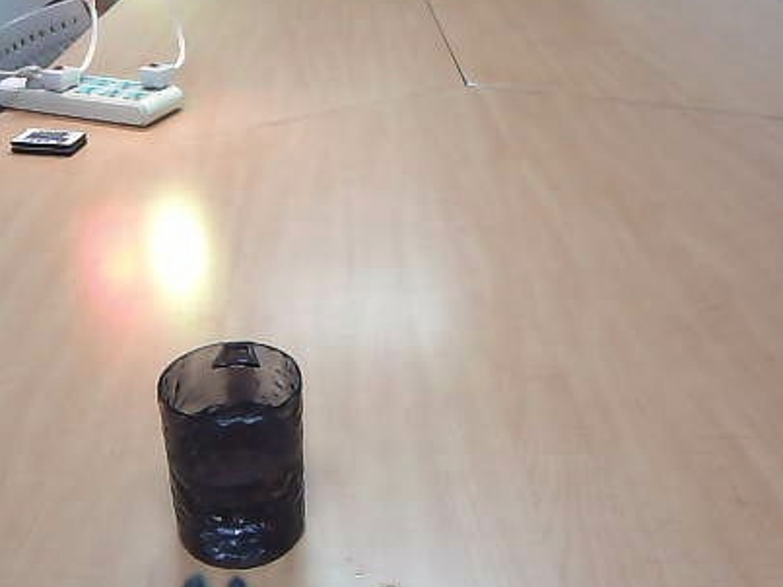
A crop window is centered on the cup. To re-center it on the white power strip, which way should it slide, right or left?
left
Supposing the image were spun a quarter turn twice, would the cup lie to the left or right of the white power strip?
left
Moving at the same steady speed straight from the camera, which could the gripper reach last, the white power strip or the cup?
the white power strip
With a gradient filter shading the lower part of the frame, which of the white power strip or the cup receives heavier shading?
the cup
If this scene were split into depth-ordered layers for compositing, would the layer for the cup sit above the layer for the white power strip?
yes
